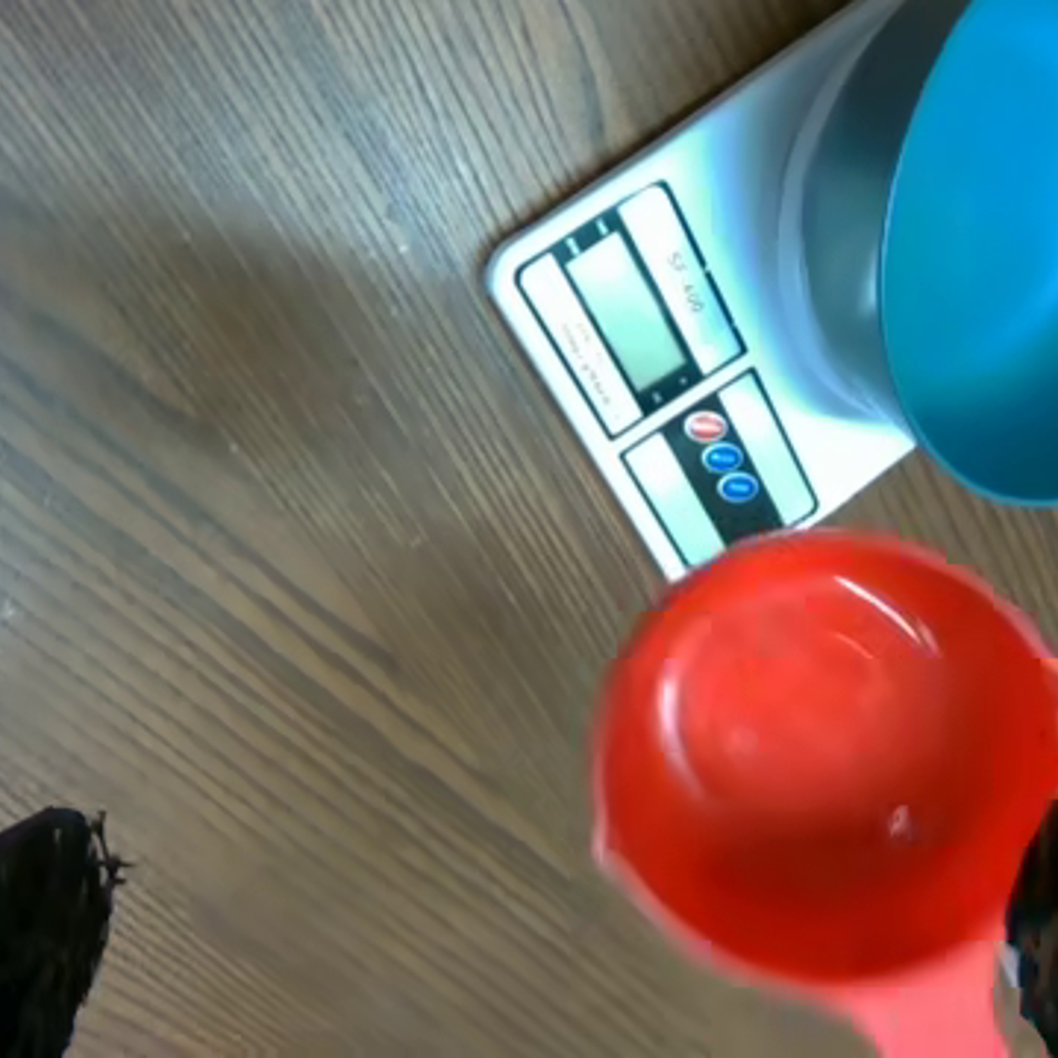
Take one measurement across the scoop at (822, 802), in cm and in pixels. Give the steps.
True size ≈ 6.1 cm
Endpoints: (771, 986), (896, 541)
Size in the image = √((896 - 771)² + (986 - 541)²) = 462 px
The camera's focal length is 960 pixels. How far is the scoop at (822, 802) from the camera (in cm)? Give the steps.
Distance from the camera = focal length × true size / size in the image = 960 × 6.1 / 462 = 12.7 cm
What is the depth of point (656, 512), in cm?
34.3
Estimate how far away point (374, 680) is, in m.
0.342
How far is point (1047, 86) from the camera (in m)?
0.299
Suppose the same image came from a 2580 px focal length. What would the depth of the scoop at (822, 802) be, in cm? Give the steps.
Distance from the camera = focal length × true size / size in the image = 2580 × 6.1 / 462 = 34.1 cm
